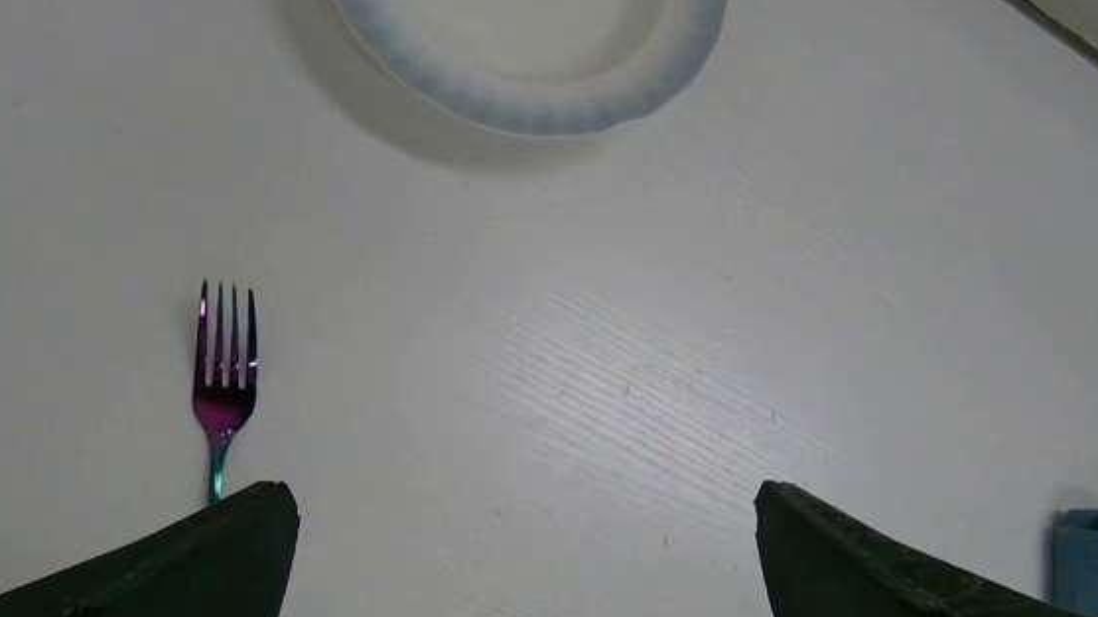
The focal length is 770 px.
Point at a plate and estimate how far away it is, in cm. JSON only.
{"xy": [537, 32], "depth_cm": 40.4}
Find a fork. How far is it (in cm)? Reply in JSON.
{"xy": [225, 377], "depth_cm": 34.0}
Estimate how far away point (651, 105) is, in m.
0.385
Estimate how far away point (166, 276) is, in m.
0.342
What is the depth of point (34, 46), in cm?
33.6
